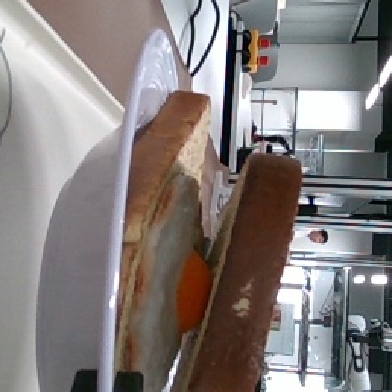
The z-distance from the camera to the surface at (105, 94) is 394 mm.
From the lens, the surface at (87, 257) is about 158 mm away.
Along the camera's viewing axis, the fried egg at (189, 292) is 186 mm out.
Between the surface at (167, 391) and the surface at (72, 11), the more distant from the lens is the surface at (72, 11).
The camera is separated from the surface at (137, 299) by 172 mm.
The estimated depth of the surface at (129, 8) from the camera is 496 mm.
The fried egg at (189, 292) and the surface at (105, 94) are 238 mm apart.
